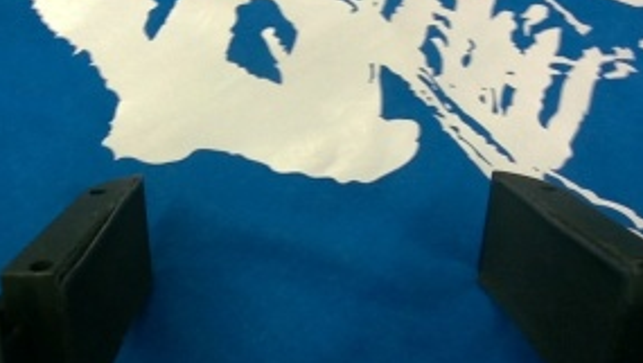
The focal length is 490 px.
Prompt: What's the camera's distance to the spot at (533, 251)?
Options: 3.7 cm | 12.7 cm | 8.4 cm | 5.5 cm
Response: 8.4 cm

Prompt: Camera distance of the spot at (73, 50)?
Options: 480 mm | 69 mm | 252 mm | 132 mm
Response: 132 mm

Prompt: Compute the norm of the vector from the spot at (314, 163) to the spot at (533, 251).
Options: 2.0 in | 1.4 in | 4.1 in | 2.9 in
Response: 2.0 in

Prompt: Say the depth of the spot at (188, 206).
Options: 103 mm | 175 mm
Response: 103 mm

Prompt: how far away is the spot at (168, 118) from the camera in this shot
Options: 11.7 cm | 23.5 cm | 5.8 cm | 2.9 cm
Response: 11.7 cm

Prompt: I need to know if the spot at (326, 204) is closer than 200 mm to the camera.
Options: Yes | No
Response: Yes

